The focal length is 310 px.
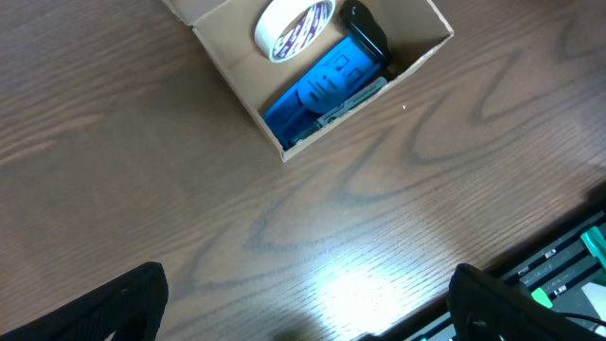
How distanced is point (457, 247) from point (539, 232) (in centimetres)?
10.3

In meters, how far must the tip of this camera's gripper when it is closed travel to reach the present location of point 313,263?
0.268

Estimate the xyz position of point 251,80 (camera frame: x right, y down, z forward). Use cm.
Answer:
(-6.4, -10.8, 36.2)

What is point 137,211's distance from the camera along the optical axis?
350 millimetres

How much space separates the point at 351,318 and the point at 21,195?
15.83 inches

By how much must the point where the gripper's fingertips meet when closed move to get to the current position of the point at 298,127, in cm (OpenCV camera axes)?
(-0.7, -8.3, 24.8)

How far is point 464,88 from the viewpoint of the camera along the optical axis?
1.231 ft

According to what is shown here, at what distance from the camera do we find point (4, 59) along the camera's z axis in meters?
0.356

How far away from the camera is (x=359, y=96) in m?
0.336

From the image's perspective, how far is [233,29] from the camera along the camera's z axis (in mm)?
307

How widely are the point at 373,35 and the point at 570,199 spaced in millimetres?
311

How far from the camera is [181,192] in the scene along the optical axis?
13.92 inches

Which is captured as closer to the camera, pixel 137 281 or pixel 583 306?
pixel 137 281

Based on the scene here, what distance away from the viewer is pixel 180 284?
0.346 m

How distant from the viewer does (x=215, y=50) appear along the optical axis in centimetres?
33.1

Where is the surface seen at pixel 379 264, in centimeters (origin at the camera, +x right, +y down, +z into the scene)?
(8.5, 10.8, 35.6)

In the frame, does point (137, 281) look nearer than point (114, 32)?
Yes

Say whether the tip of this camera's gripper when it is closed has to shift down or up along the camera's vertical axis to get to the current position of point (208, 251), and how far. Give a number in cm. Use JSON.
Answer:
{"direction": "down", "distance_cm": 5.7}

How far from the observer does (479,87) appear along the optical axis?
37.6 centimetres

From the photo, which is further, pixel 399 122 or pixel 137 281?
pixel 399 122

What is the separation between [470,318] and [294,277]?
285 mm

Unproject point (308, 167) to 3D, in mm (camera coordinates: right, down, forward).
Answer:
(3, -5, 361)

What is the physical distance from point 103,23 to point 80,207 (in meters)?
0.220

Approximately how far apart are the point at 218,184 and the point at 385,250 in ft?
0.686

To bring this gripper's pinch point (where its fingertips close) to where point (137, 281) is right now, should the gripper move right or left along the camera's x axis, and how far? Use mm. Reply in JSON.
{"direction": "left", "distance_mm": 43}
